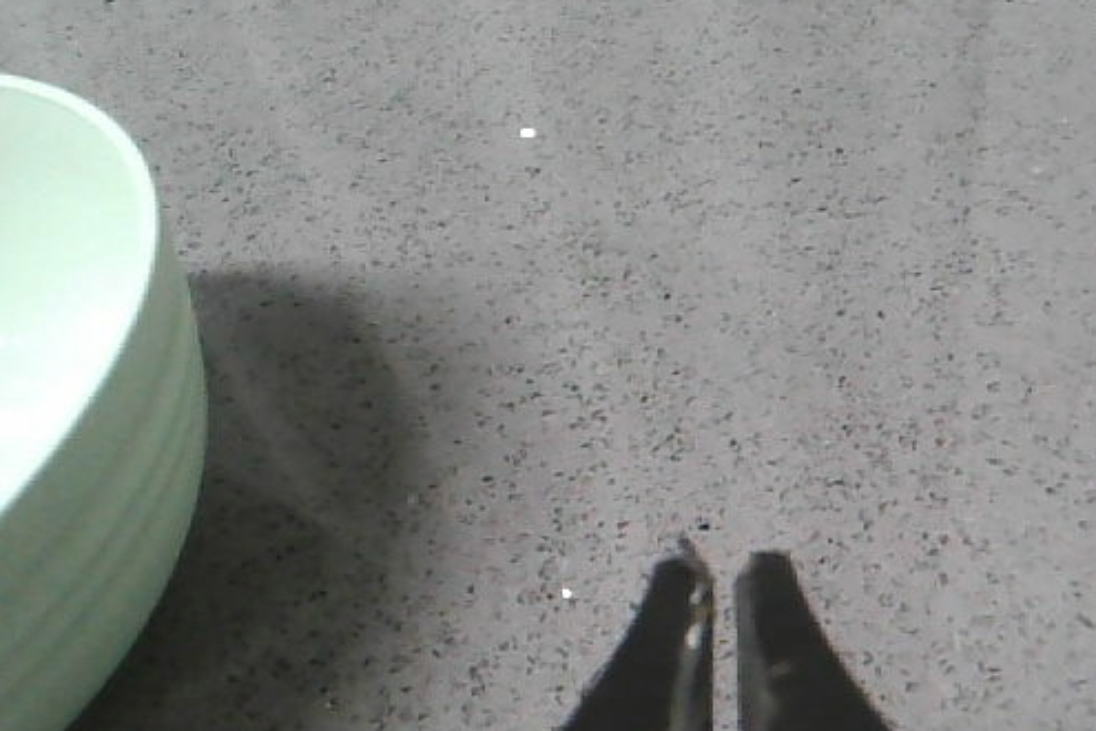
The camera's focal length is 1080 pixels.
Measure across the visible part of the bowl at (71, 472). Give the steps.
Actual size ≈ 12.1 cm
Edge pixels: (100, 111), (100, 687)
Size in the image = 687 − 111 = 576 px
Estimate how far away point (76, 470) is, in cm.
17.9
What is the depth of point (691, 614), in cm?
9.8
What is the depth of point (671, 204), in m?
0.354
